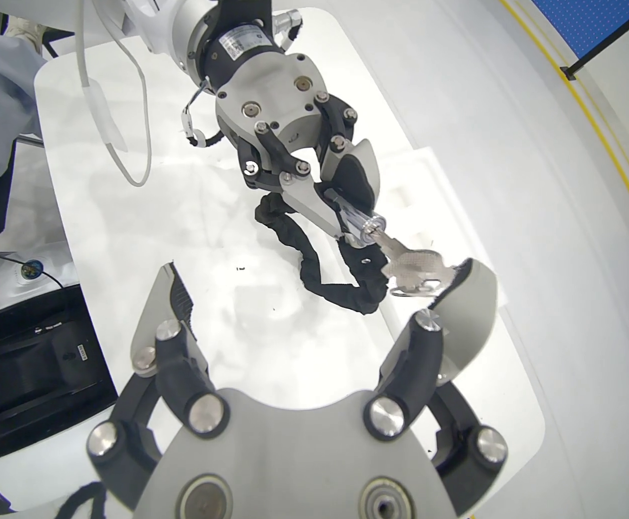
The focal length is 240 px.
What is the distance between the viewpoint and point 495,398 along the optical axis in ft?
1.372

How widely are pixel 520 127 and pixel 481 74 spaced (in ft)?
1.465

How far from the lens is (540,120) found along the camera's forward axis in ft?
5.068

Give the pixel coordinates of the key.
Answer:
(413, 263)

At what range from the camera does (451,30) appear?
4.984 feet

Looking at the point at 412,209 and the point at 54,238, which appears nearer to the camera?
the point at 412,209

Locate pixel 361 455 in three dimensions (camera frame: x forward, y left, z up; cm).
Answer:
(5.5, -1.1, -4.5)

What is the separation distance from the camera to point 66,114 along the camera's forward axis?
12.94 inches

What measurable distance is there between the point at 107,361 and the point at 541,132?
7.969 ft

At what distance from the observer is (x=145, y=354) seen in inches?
3.11

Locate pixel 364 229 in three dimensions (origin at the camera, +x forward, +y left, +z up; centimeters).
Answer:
(14.3, -2.9, 1.8)

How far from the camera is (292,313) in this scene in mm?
367

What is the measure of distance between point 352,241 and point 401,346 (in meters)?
0.088

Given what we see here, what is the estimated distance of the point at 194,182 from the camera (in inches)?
14.21

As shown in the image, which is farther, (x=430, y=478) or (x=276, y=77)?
(x=276, y=77)

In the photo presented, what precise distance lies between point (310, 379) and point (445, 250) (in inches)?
12.02

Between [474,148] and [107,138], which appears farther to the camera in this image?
[474,148]

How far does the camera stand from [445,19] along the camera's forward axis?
5.020 feet
